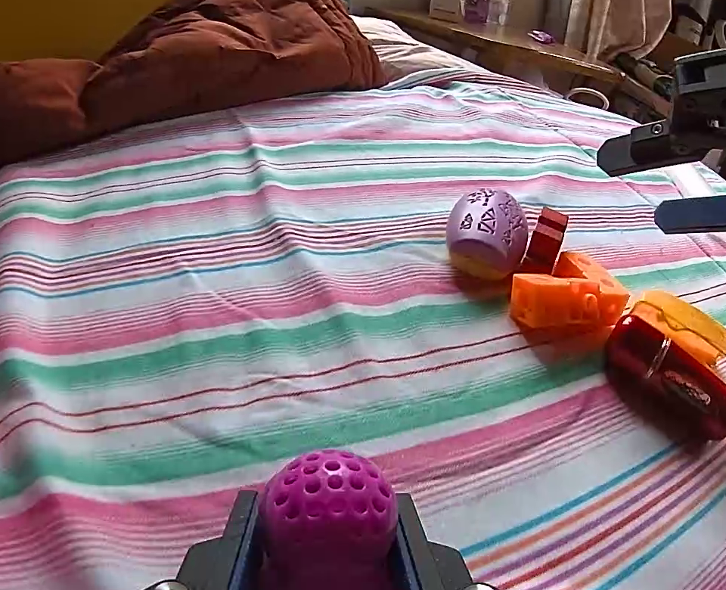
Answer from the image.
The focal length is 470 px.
Distance of the lilac patterned egg @ column 486, row 232 relative to the red block @ column 547, row 238? Reply in plain English. In the real scene, the red block @ column 547, row 238 and the lilac patterned egg @ column 486, row 232 are separated by 3.1 centimeters, point to point.
Distance of the red metallic cylinder @ column 670, row 378 relative to the magenta perforated ball toy @ column 330, row 510? Reply in plain English. In the real scene, the magenta perforated ball toy @ column 330, row 510 and the red metallic cylinder @ column 670, row 378 are separated by 16.0 centimeters, point to point.
Distance of the spot at pixel column 233, row 445 relative to the striped bed @ column 190, row 340? Reply in plain English. In the real scene, the striped bed @ column 190, row 340 and the spot at pixel column 233, row 445 are separated by 5.1 centimeters, point to point.
Distance of the spot at pixel column 210, row 403 relative to the brown quilt @ column 175, row 60? Reply in plain English. In the real scene, the brown quilt @ column 175, row 60 and the spot at pixel column 210, row 403 are separated by 32.3 centimeters, point to point.
Distance of the spot at pixel column 333, row 400 relative to the spot at pixel column 538, row 334? Reply in plain English. In the real scene, the spot at pixel column 538, row 334 and the spot at pixel column 333, row 400 are separated by 10.2 centimeters, point to point.
